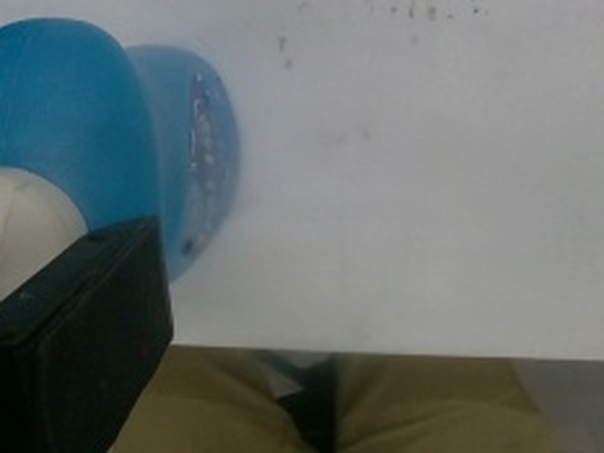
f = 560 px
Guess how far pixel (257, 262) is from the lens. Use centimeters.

Roughly 30.6 centimeters.

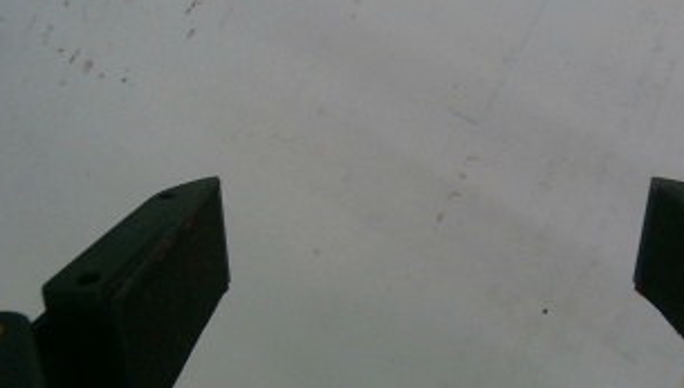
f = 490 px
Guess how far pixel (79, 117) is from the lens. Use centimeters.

Roughly 25.7 centimeters.

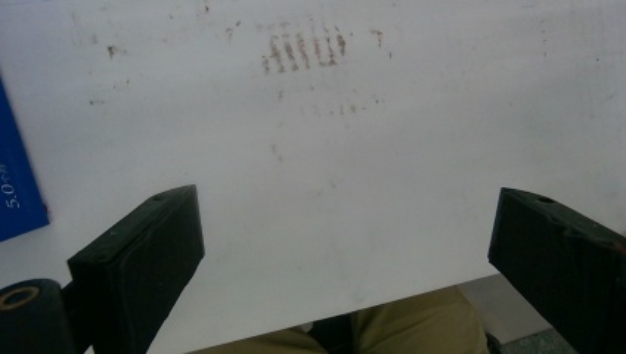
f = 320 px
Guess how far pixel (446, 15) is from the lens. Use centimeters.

Roughly 28.3 centimeters.

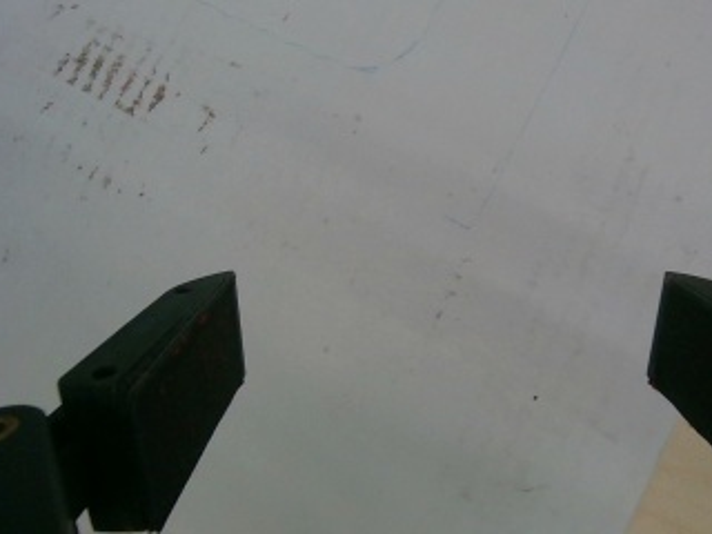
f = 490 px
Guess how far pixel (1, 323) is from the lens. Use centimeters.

Roughly 27.5 centimeters.

